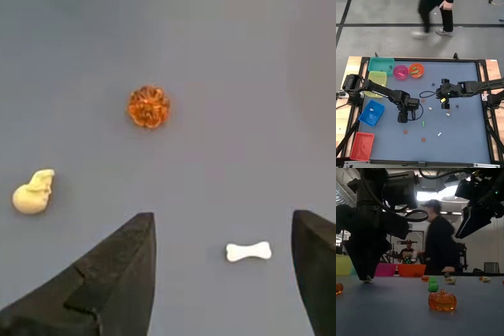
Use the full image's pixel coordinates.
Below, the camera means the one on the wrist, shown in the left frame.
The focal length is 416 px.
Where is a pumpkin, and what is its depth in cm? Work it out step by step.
Pixel: (148, 106)
Edge pixels: (127, 107), (170, 107)
Apparent span = 170 - 127 = 43 px
True span ~ 2.3 cm
Depth = focal length * true span / apparent span = 416 * 2.3 / 43 = 22.3 cm
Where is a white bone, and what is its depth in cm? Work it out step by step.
Pixel: (248, 251)
Edge pixels: (225, 253), (270, 250)
Apparent span = sqrt((270 - 225)**2 + (253 - 250)**2) = 45 px
True span ~ 2.5 cm
Depth = focal length * true span / apparent span = 416 * 2.5 / 45 = 23.1 cm
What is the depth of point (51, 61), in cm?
23.0
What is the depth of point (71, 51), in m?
0.234
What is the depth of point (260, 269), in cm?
22.4
